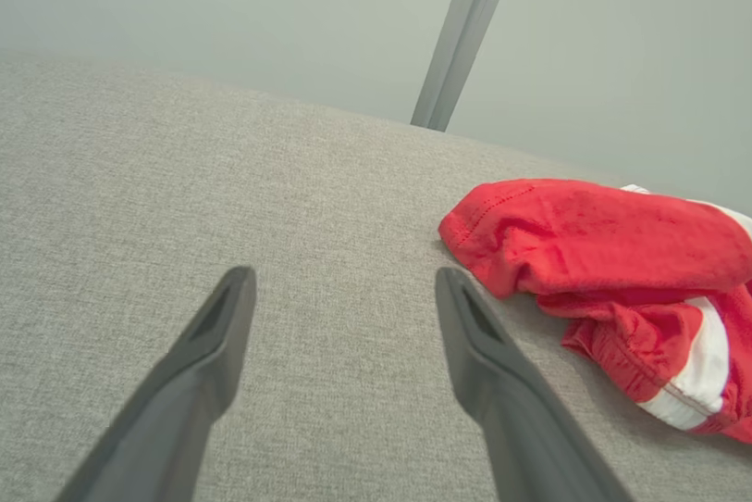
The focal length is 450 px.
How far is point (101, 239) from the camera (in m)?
0.227
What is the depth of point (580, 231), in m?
0.234
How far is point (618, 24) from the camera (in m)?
0.687
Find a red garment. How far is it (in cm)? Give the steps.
Position in the image: (720, 325)
Opposite edges: (618, 386), (737, 213)
Size in pixels = sqrt((737 - 618)**2 + (386 - 213)**2) = 210 px
Actual size ~ 10.1 cm
Distance from the camera = focal length * actual size / size in pixels = 450 * 10.1 / 210 = 21.6 cm
